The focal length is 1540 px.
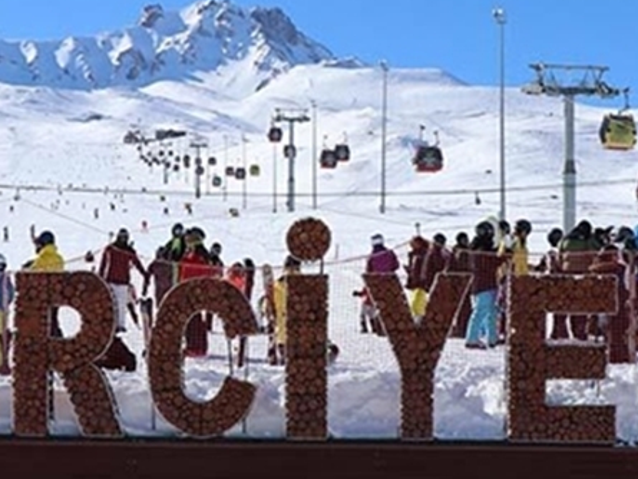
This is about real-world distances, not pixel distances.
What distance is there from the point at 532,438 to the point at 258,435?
2577 millimetres

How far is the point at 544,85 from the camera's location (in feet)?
135

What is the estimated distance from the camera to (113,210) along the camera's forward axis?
64.9m

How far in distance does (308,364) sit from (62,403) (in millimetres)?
2541

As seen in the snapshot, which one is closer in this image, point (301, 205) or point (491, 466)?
point (491, 466)

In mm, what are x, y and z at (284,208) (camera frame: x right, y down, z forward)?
(-1525, -1362, 68393)

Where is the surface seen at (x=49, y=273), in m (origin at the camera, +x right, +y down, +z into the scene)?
(-2.31, 0.29, 13.23)

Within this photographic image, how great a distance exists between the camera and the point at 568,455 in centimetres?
1292

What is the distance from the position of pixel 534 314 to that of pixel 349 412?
2.23 metres

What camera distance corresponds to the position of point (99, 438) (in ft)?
42.7

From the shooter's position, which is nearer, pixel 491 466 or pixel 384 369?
pixel 491 466

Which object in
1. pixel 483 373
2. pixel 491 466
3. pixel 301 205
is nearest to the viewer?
pixel 491 466

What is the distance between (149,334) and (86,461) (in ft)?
4.12

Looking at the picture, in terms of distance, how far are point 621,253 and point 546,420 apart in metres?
4.89

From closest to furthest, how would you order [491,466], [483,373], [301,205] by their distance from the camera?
1. [491,466]
2. [483,373]
3. [301,205]

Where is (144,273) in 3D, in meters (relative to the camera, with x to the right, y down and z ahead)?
(-2.10, 0.41, 18.52)

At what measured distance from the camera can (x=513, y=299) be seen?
13376mm

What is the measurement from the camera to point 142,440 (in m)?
13.0

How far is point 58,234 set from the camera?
50.8 meters

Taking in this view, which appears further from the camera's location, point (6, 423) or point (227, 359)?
point (227, 359)

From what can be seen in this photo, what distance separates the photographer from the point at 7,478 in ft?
42.0

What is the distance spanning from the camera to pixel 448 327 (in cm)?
1320

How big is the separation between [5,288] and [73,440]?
4340 mm
